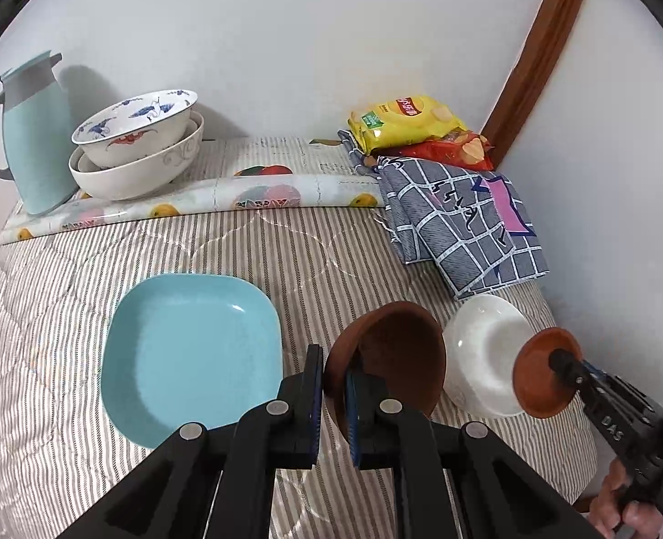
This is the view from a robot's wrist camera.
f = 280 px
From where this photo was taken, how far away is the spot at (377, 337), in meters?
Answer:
about 0.125 m
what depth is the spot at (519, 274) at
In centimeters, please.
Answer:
about 34.8 cm
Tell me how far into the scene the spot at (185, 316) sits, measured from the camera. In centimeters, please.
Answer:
about 21.2 cm
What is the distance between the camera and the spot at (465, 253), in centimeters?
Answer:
about 27.1 cm
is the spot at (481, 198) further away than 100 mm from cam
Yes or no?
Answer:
yes
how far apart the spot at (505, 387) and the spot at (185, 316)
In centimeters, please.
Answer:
about 31.2 cm
